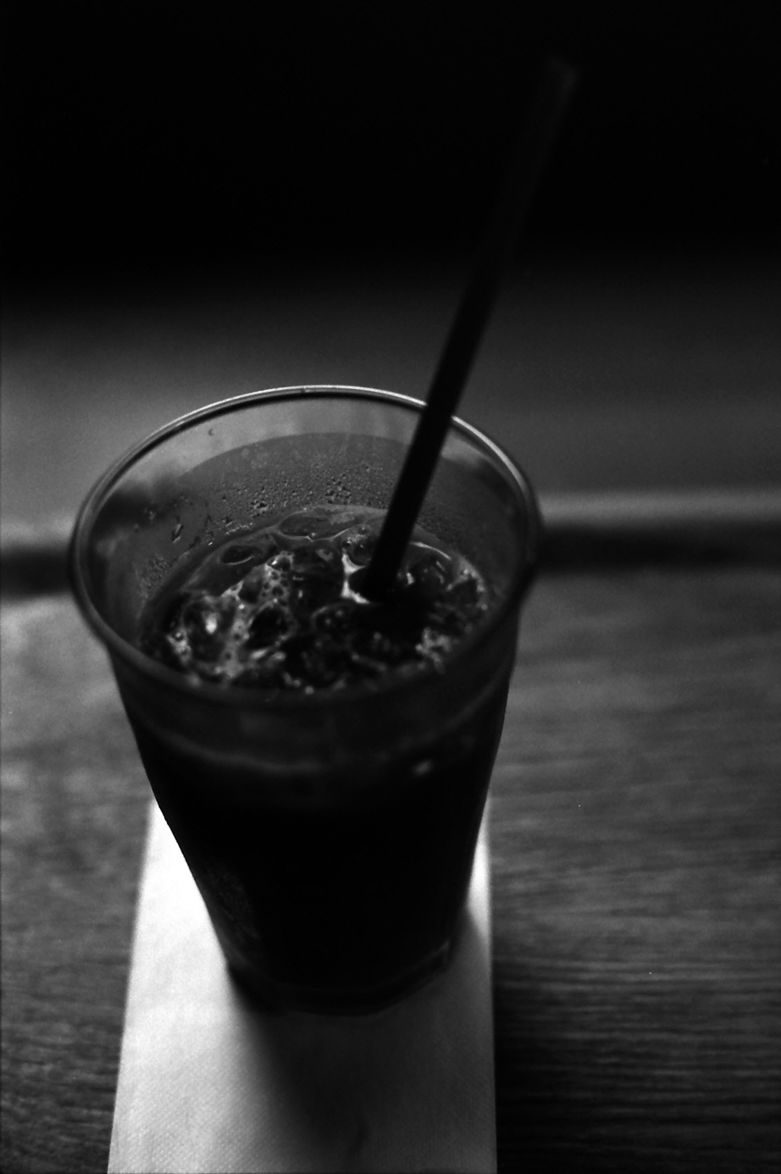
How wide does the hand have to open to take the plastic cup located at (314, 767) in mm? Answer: 83 mm
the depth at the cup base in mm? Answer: 435 mm
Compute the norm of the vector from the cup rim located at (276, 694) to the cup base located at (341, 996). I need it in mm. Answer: 101 mm
